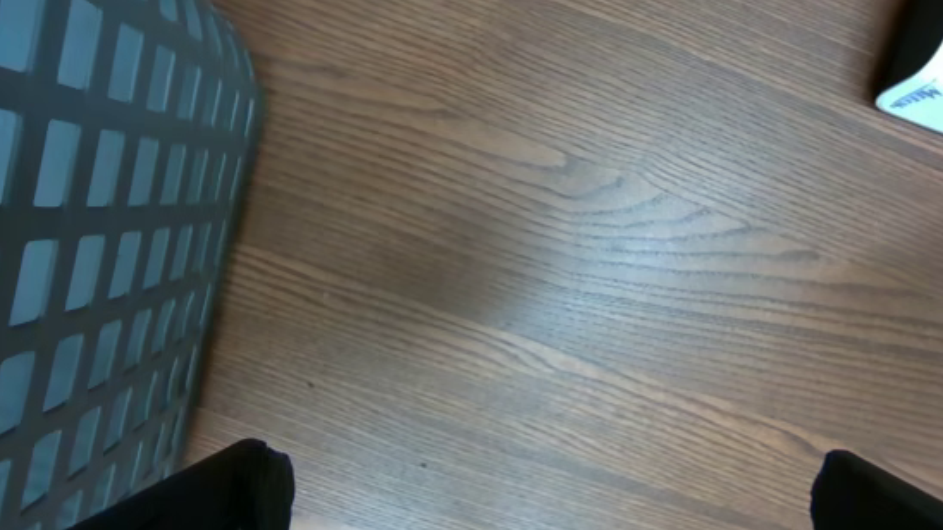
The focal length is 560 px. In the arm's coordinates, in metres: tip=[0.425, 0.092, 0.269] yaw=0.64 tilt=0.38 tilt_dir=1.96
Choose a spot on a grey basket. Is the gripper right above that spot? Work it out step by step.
Grey basket: pixel (128, 95)
Where the gripper would land: (503, 290)
Offset right in the image ≈ -0.131 m
Offset up in the image ≈ 0.086 m
Image right, in the arm's axes = (cos(yaw), sin(yaw)) = (cos(0.64), sin(0.64)) = (0.802, 0.597)
Image up, in the arm's axes = (-sin(yaw), cos(yaw)) = (-0.597, 0.802)
Move = offset right * image right + offset up * image up = -0.131 * (0.802, 0.597) + 0.086 * (-0.597, 0.802) = (-0.156, -0.009) m
Goal = tip + move = (0.425, 0.092) + (-0.156, -0.009) = (0.269, 0.083) m
Length of the move = sqrt((-0.156)^2 + (-0.009)^2) = 0.156 m
Lined up (within 0.02 m)? 0.156 >= 0.02, so no
